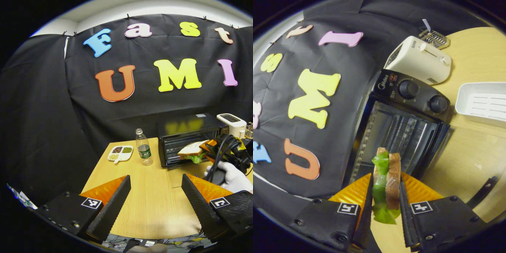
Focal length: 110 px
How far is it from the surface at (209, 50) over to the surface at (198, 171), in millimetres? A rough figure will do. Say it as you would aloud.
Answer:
One thousand eight millimetres.
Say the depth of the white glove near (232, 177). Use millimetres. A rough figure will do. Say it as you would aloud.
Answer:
One hundred twenty-three millimetres.
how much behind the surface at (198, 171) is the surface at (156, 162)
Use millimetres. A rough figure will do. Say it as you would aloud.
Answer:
One hundred forty-eight millimetres.
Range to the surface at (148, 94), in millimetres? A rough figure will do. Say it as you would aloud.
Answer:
Seven hundred sixty-two millimetres.
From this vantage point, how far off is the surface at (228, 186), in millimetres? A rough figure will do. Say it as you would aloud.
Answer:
One hundred nineteen millimetres.
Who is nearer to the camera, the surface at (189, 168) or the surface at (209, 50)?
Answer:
The surface at (189, 168).
